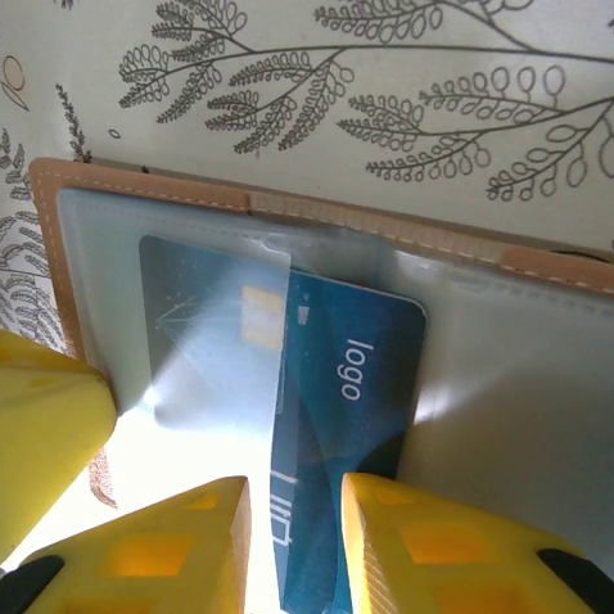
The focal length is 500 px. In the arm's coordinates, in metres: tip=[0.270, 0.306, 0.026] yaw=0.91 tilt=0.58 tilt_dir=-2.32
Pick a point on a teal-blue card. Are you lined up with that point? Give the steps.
Teal-blue card: pixel (351, 379)
Spot straight below the gripper: (315, 480)
Gap right in the image ≈ 0.007 m
Gap up in the image ≈ 0.025 m
Image right, in the arm's axes = (cos(yaw), sin(yaw)) = (cos(0.91), sin(0.91)) = (0.614, 0.790)
Image up, in the arm's axes = (-sin(yaw), cos(yaw)) = (-0.790, 0.614)
Move = gap right * image right + gap up * image up = 0.007 * (0.614, 0.790) + 0.025 * (-0.790, 0.614) = (-0.015, 0.021) m
Goal = tip + move = (0.270, 0.306) + (-0.015, 0.021) = (0.255, 0.327) m
Length of the move = sqrt((-0.015)^2 + 0.021^2) = 0.026 m
Lined up (within 0.02 m)? 0.026 >= 0.02, so no
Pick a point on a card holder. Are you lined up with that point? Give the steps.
Card holder: pixel (520, 360)
Spot straight below the gripper: (315, 480)
Gap right in the image ≈ 0.032 m
Gap up in the image ≈ 0.034 m
Image right, in the arm's axes = (cos(yaw), sin(yaw)) = (cos(0.91), sin(0.91)) = (0.614, 0.790)
Image up, in the arm's axes = (-sin(yaw), cos(yaw)) = (-0.790, 0.614)
Move = gap right * image right + gap up * image up = 0.032 * (0.614, 0.790) + 0.034 * (-0.790, 0.614) = (-0.007, 0.046) m
Goal = tip + move = (0.270, 0.306) + (-0.007, 0.046) = (0.263, 0.352) m
Length of the move = sqrt((-0.007)^2 + 0.046^2) = 0.047 m
Lined up (within 0.02 m)? 0.047 >= 0.02, so no
